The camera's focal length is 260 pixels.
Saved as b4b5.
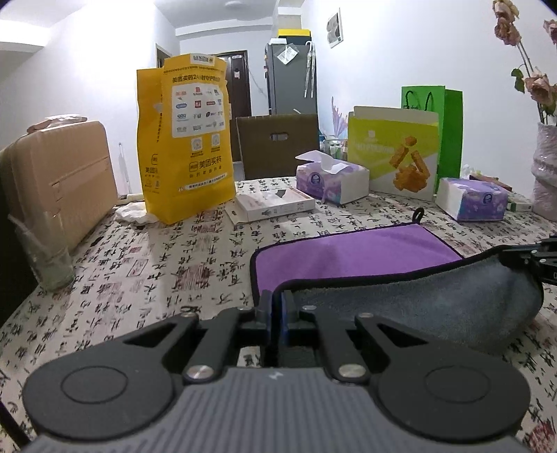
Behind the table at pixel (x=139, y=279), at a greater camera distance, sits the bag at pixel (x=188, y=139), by 10.2 cm.
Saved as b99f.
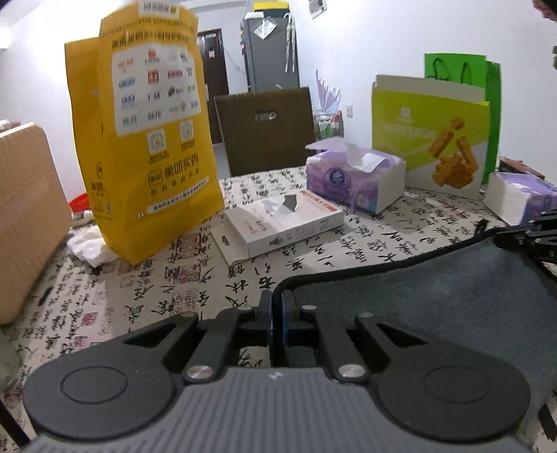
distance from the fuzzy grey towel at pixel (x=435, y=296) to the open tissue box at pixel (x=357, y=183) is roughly 19.0 cm
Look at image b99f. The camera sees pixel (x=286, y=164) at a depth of 109.3 cm.
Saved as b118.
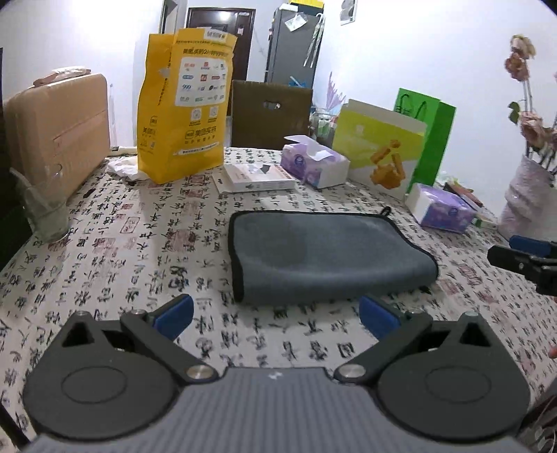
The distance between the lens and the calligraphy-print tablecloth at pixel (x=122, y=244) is 32.8 cm.
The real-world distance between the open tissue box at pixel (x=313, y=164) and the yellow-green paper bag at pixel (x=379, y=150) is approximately 17.1 cm.
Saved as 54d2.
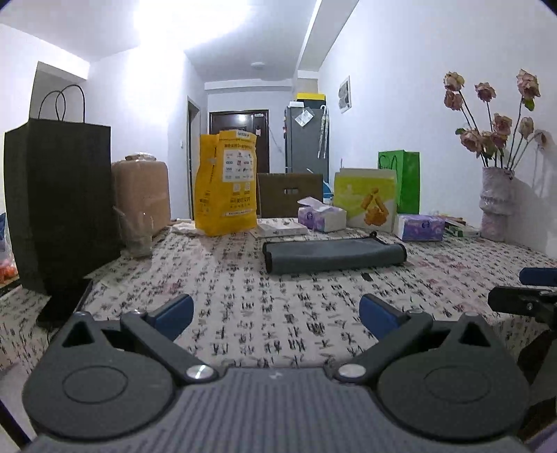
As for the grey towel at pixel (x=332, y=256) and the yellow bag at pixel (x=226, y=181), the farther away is the yellow bag.
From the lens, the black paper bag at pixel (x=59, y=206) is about 35.9 cm away.
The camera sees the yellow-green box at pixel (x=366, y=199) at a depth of 80.1 cm.
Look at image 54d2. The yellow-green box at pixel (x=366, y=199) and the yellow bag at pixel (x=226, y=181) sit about 43.8 cm from each other.
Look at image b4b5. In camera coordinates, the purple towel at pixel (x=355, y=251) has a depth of 33.7 cm.
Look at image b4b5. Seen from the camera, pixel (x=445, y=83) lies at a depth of 82.6 cm.
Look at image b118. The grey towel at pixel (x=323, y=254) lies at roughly 35.0 cm from the camera.
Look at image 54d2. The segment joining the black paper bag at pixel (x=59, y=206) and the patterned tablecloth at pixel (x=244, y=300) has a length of 39.1 cm.
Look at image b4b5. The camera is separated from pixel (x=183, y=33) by 332.7 cm.
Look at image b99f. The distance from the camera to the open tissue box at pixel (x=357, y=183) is 33.9 cm.
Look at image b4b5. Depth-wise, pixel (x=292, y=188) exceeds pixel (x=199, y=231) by 11.2 cm.
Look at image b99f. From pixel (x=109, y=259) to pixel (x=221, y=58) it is 455.8 cm.
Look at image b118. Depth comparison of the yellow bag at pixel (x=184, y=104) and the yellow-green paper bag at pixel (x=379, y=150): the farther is the yellow-green paper bag.
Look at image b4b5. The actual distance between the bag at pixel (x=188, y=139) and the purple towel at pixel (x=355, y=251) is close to 32.6 cm.
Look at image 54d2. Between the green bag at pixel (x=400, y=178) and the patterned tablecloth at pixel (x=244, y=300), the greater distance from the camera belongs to the green bag.
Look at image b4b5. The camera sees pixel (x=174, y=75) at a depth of 35.9 cm.
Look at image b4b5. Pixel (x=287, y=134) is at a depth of 118.9 cm.
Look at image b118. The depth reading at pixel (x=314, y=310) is 28.9 cm.
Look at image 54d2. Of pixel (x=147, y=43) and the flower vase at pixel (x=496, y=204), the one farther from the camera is pixel (x=147, y=43).
